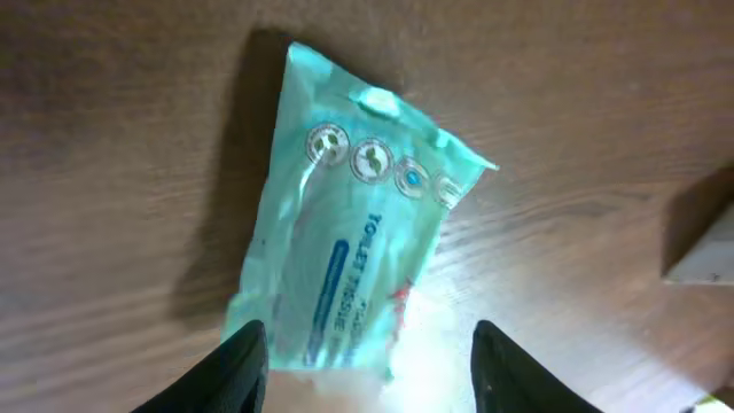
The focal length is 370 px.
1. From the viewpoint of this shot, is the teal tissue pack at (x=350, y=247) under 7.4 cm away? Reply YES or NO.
NO
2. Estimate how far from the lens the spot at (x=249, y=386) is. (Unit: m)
0.083 m
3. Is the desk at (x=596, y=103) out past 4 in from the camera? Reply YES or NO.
YES
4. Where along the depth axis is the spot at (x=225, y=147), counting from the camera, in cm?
13.6 cm
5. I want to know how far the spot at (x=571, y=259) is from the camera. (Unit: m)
0.256 m
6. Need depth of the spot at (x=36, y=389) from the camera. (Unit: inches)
5.5 in
